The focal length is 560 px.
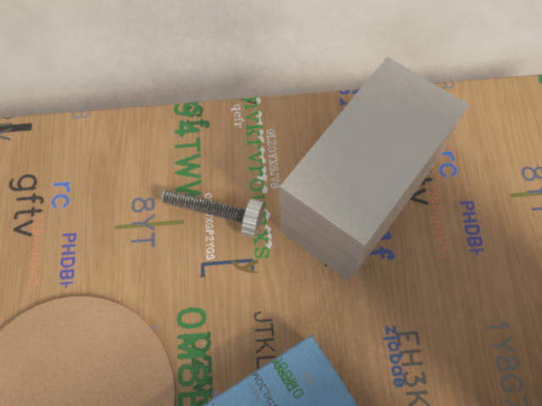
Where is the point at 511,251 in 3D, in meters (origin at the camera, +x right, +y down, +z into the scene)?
(0.122, 0.025, 0.285)

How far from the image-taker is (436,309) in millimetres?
276

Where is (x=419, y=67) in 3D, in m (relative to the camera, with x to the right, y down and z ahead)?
(0.105, -0.096, 0.398)

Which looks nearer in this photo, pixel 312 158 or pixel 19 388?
pixel 312 158

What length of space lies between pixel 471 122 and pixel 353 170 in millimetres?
112

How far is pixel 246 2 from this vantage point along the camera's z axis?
0.325m

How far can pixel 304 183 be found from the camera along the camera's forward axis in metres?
0.236

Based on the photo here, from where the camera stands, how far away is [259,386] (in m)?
0.240

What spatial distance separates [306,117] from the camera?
317mm

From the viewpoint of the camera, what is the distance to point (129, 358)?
10.52 inches

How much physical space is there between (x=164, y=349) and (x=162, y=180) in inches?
3.57

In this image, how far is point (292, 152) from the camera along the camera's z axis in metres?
0.309

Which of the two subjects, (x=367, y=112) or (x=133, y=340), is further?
(x=133, y=340)

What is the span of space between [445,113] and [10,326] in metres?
0.229

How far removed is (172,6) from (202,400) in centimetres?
21.6

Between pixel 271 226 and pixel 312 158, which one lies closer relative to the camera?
pixel 312 158

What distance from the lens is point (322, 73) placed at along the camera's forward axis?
15.59 inches
